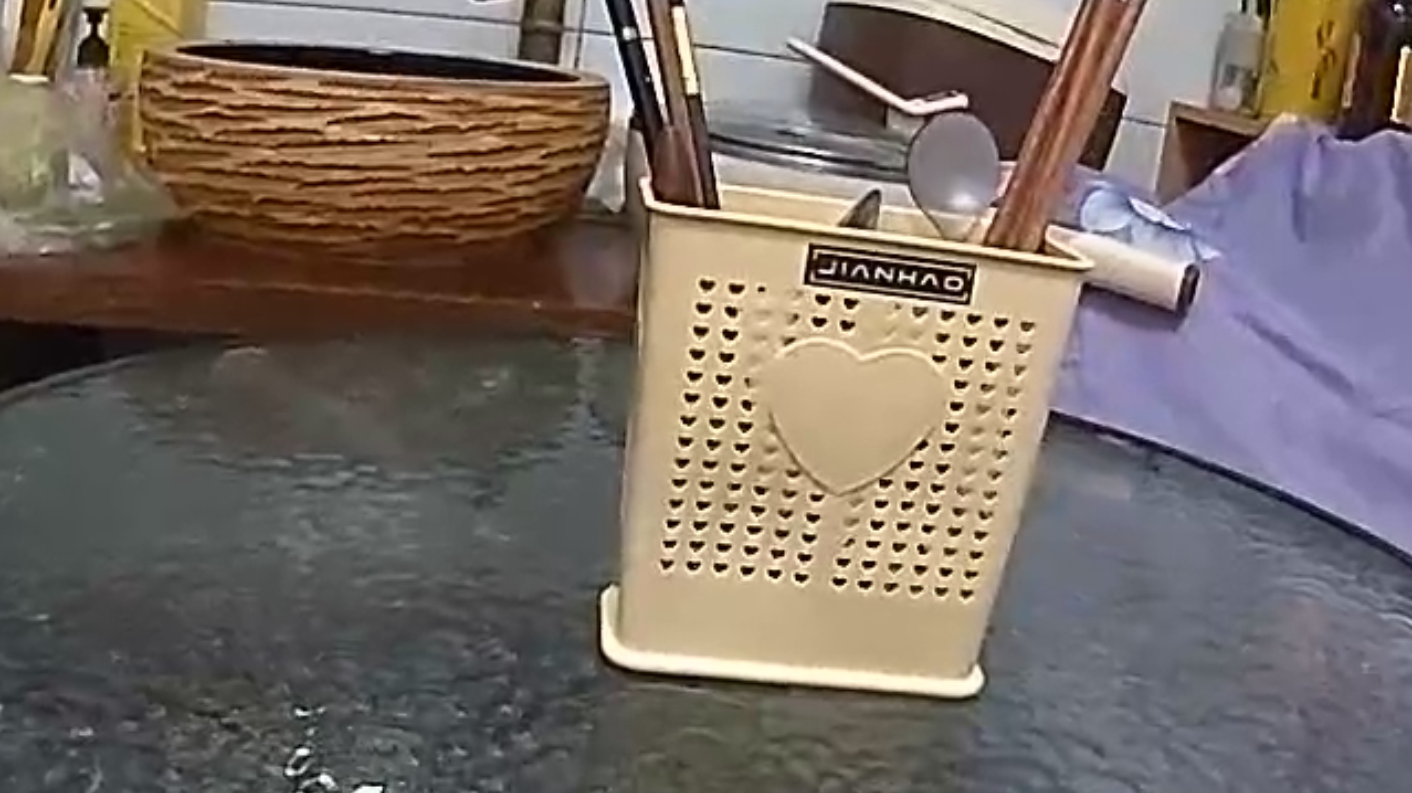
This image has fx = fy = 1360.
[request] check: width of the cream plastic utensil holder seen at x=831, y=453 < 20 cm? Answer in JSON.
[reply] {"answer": true}
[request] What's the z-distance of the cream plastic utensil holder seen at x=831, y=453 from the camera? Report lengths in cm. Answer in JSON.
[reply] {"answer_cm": 42.4}
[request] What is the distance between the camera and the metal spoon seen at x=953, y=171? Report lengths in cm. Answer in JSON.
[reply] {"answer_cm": 45.5}
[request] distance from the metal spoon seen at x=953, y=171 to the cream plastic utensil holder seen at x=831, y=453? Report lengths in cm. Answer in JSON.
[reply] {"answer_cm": 11.5}
